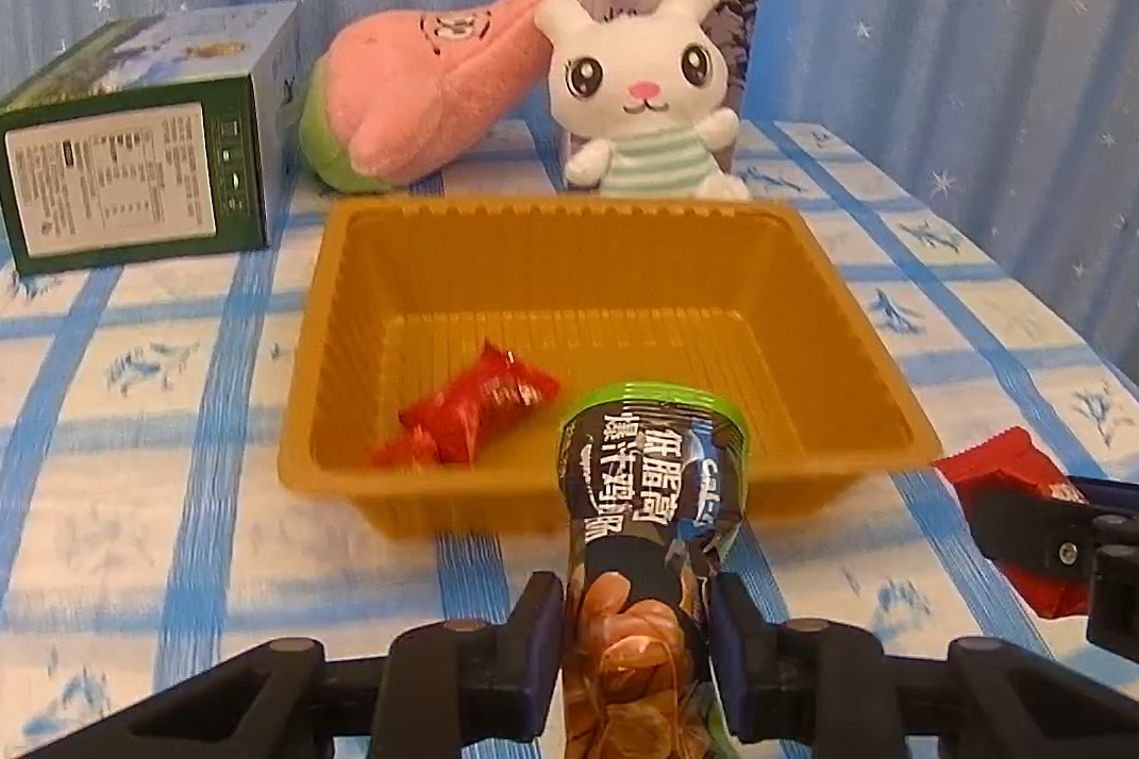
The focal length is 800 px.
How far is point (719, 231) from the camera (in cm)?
46.2
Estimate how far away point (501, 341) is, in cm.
44.1
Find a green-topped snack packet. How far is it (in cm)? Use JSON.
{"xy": [651, 567], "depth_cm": 14.9}
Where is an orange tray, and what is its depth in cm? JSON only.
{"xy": [874, 354], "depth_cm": 37.6}
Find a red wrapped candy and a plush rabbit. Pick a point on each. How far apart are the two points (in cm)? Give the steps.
Red wrapped candy: pixel (475, 418), depth ≈ 36.0 cm
Plush rabbit: pixel (646, 99), depth ≈ 49.7 cm
Offset in the image plane ≈ 22.0 cm
Depth offset = 49.7 - 36.0 = 13.7 cm
Straight-line distance = √(offset in the image plane² + depth offset²) = √(22.0² + 13.7²) = 25.9 cm
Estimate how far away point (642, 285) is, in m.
0.471
